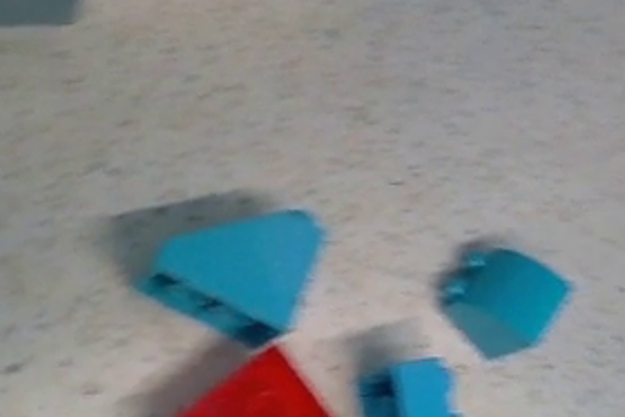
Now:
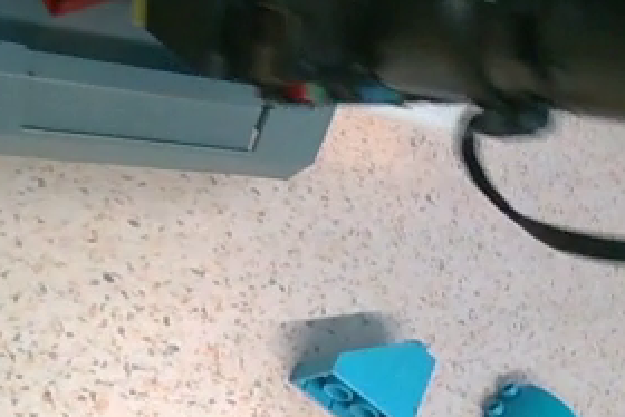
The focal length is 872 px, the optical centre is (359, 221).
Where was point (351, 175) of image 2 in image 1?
[207, 17]
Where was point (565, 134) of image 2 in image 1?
out of view
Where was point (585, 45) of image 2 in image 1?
moved
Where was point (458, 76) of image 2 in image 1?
moved
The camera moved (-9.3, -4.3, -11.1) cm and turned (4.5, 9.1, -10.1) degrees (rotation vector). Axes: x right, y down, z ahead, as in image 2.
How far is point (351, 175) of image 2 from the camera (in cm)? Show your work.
In image 1: (207, 17)
Lens distortion: small
With the camera's turn undone = (207, 17) rotated by (-4.5, -9.1, 10.1) degrees = (97, 45)
Parallax in x = 97 - 351 = -254 px
Pixels from centre = 97 - 359 = -262 px
Depth = (focal length * move right - pixels from centre * move ahead) / parallax = (872 * (-9.3) - (-262) * (-11.1)) / (-254) = (-8109.6 - 2908.2) / (-254) = -11017.8 / (-254) = 43.4 cm
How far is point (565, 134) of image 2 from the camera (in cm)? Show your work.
In image 1: out of view, so can't triangulate
Depth: about 56.9 cm
